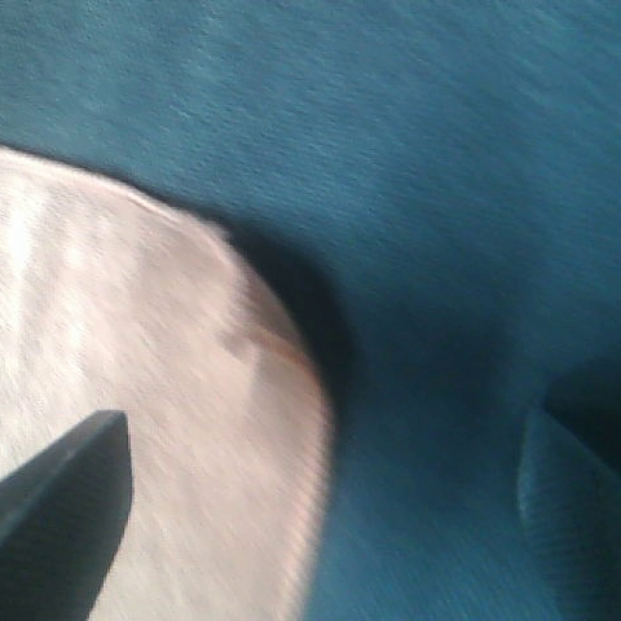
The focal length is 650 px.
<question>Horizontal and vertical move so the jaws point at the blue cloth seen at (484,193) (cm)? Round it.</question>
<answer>right by 3, up by 5</answer>
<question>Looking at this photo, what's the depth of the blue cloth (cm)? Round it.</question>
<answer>12</answer>
